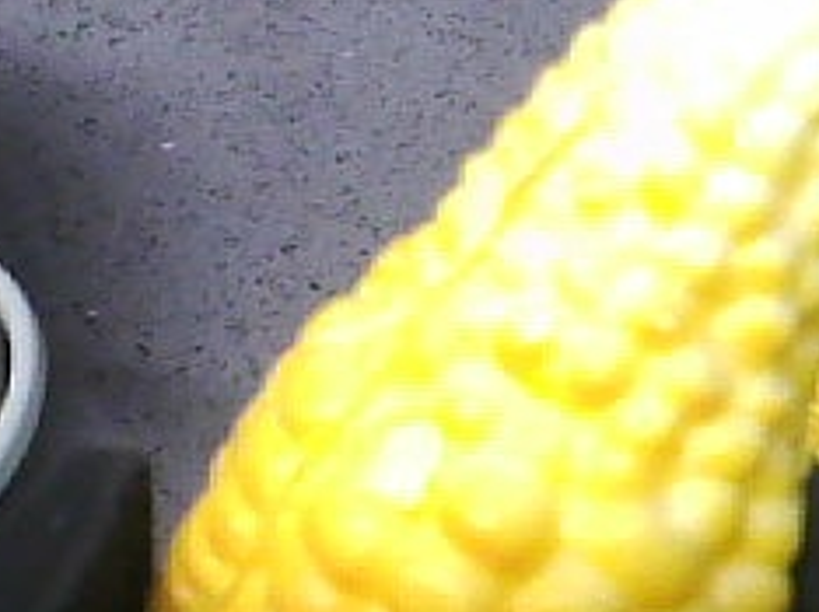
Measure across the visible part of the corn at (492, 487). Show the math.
Physical size ≈ 3.5 cm
Endpoints: (232, 430), (793, 553)
Apparent size = √((793 - 232)² + (553 - 430)²) = 574 px
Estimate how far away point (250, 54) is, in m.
0.521
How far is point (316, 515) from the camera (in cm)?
9.9
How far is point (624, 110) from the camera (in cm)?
10.6
